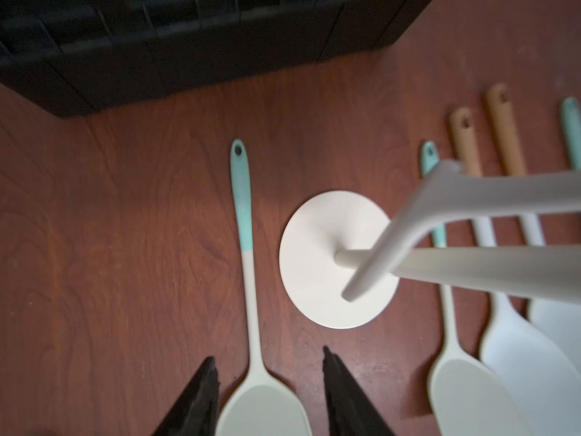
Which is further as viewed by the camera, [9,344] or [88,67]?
[9,344]

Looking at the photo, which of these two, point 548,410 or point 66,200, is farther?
point 548,410

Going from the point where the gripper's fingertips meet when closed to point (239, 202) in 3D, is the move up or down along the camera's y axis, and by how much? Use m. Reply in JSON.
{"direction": "up", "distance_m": 0.067}

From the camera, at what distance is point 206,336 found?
0.782ft

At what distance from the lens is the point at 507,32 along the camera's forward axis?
0.35 m

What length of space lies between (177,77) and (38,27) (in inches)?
3.84

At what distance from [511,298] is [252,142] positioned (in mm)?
353

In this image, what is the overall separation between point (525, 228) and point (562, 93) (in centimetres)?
18.7

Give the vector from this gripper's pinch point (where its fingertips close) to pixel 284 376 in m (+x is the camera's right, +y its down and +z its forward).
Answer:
(0.000, 0.101, 0.157)

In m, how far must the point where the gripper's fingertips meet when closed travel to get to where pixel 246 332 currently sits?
0.17

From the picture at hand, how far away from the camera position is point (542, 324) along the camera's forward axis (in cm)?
30.6

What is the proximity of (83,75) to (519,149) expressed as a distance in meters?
0.45

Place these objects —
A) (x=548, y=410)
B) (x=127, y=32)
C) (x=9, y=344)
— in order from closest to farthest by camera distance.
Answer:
(x=127, y=32)
(x=9, y=344)
(x=548, y=410)

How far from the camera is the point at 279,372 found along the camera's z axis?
9.84 inches

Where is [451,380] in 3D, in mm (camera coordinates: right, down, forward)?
(176, 167, 277)

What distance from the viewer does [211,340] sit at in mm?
239

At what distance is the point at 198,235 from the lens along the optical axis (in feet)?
0.81

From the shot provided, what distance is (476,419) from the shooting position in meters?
0.27

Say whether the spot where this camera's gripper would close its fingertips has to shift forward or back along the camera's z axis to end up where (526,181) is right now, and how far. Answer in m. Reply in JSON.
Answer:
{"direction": "back", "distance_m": 0.027}

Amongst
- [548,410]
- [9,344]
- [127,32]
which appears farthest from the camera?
[548,410]

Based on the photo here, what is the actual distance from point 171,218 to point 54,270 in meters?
0.12

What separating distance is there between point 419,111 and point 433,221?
0.28m

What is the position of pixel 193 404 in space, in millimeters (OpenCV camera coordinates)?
(-27, 47, 63)

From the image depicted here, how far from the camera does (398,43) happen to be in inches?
12.40

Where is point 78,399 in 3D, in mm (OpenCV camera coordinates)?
(-199, 160, 210)

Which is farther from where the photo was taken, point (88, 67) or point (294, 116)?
point (294, 116)

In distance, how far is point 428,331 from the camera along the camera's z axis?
0.941 ft
